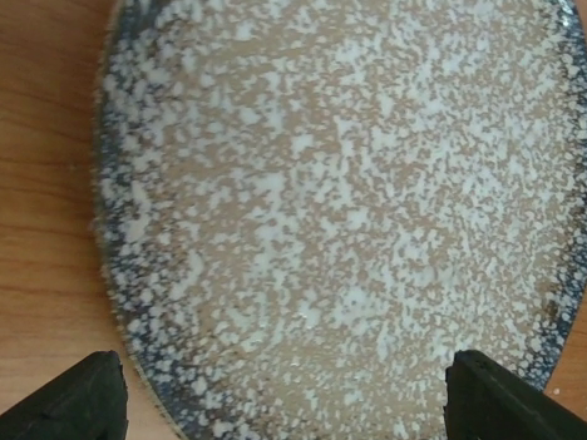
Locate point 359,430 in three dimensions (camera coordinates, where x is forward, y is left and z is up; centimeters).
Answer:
(19.7, -2.6, -8.3)

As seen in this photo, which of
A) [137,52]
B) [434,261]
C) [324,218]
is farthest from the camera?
[434,261]

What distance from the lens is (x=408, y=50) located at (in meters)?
0.205

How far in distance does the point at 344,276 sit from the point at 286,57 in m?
0.084

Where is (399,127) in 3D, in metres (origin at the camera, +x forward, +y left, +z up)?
(0.204, -0.044, 0.039)

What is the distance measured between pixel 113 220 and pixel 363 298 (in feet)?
0.351

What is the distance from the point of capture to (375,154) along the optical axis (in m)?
0.197

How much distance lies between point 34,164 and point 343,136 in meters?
0.106

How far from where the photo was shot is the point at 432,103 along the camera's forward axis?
8.47 inches

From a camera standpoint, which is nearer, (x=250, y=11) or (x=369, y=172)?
(x=250, y=11)

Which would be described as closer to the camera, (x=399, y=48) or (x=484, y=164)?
(x=399, y=48)

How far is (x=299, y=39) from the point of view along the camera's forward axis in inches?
6.72

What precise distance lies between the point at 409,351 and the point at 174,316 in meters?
0.113

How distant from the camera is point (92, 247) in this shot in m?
0.143

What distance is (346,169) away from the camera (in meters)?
0.188

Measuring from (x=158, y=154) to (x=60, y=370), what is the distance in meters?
0.068

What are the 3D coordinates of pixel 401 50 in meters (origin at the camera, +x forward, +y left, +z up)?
(0.202, -0.045, 0.070)

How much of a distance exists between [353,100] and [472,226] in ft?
0.303

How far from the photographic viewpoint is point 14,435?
61mm

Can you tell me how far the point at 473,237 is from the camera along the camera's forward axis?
0.237 meters

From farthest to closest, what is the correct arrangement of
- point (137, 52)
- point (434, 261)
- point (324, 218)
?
point (434, 261) → point (324, 218) → point (137, 52)

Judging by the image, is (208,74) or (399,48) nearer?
(208,74)

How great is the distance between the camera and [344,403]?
193 mm
